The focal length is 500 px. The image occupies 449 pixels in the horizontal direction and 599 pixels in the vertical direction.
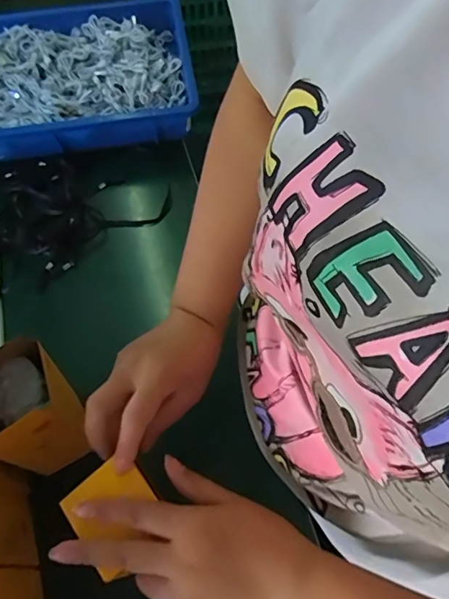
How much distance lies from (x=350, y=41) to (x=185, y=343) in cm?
28.1

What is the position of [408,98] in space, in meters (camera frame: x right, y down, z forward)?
(0.068, -0.075, 0.181)

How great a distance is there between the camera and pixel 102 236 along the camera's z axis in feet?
2.295

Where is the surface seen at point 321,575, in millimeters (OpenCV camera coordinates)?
(61, 172, 351)

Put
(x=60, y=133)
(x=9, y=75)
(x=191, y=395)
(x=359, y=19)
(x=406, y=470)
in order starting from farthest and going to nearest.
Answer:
(x=9, y=75) > (x=60, y=133) > (x=191, y=395) > (x=406, y=470) > (x=359, y=19)

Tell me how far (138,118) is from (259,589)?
589mm

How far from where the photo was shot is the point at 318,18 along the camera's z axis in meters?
0.227

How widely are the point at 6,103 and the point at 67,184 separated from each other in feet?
0.605

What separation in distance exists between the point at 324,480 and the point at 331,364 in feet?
0.537

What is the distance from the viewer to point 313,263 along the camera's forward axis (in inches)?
8.32

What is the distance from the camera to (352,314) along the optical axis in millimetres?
203

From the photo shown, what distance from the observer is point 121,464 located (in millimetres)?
394

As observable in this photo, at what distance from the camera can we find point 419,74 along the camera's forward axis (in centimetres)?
17.7

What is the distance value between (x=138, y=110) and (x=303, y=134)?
588 millimetres

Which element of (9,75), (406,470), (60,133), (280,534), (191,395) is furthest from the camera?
(9,75)

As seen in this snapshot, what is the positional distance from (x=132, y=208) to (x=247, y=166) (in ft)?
1.179

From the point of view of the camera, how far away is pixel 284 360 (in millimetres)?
391

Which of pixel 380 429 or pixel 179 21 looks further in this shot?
pixel 179 21

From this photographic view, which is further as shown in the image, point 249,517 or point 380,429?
point 249,517

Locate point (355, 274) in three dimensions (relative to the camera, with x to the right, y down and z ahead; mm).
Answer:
(51, -11, 197)

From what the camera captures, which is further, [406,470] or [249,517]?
[249,517]

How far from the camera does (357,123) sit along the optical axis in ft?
0.619

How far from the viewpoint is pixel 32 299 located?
0.654 m
